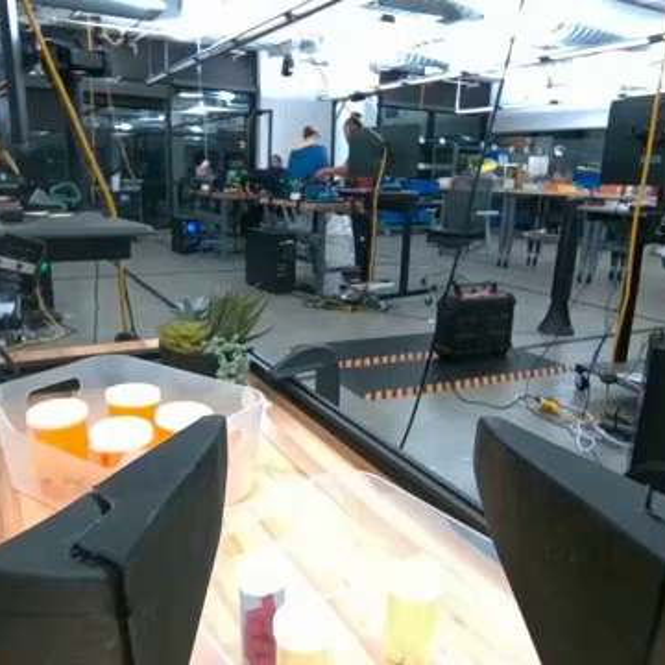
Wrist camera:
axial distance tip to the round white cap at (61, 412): 33.0 centimeters
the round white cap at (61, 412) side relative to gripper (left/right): Left
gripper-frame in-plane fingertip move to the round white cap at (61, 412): 20.3 centimeters to the left / 17.0 centimeters down
